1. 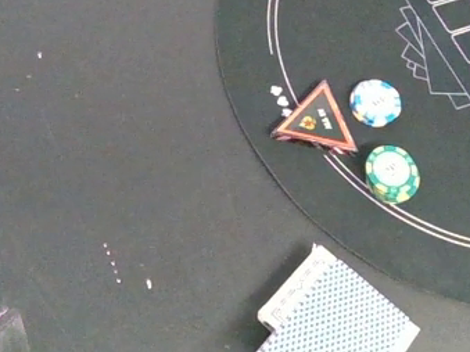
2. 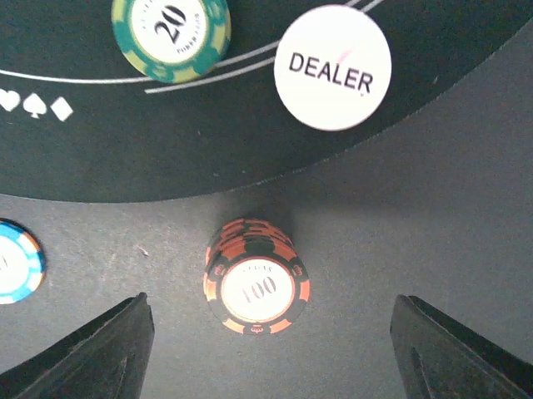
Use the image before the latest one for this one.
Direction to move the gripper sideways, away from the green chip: left.
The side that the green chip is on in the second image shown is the left.
